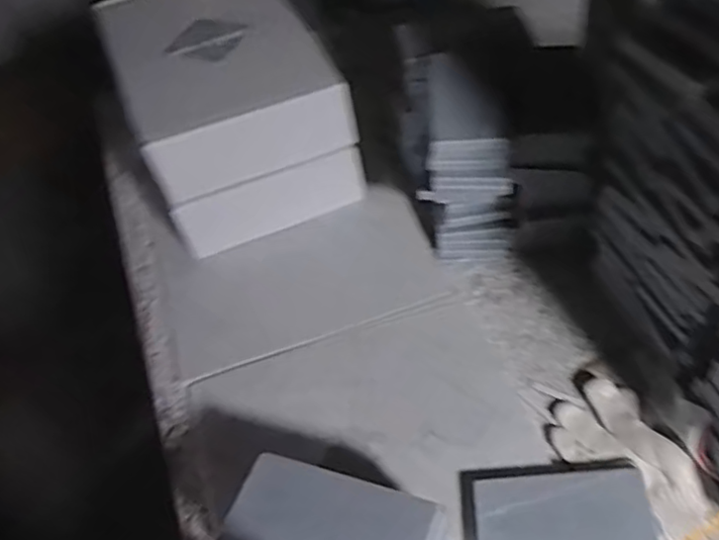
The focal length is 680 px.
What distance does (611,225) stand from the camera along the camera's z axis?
24.92 inches

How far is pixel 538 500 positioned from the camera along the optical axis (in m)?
0.57

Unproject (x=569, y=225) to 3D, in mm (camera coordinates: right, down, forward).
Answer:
(229, -49, 724)

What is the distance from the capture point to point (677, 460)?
580 mm

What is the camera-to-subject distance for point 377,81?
1236mm

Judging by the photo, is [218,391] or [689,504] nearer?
[689,504]

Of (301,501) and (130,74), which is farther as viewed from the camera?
(130,74)

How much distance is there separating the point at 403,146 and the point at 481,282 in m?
0.22

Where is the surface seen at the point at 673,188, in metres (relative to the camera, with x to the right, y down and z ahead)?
(0.242, -0.063, 0.504)

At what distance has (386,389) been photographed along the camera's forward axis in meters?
0.70

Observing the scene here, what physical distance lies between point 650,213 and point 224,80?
0.58 m

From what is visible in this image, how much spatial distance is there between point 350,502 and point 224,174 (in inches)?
17.59

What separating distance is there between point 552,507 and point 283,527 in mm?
232

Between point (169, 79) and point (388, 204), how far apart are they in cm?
30.5

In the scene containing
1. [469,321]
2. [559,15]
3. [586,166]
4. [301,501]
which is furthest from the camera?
[559,15]

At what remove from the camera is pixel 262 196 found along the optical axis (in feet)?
2.79

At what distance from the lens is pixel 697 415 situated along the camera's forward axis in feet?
1.83

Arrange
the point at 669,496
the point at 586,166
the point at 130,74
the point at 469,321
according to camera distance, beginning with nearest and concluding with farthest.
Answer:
1. the point at 669,496
2. the point at 586,166
3. the point at 469,321
4. the point at 130,74

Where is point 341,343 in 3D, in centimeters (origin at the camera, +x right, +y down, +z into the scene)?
(-1.7, 8.0, 74.1)

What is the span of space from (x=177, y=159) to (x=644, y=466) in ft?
1.90

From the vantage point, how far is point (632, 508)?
54.7cm

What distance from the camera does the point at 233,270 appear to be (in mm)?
862

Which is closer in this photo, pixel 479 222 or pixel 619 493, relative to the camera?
pixel 619 493
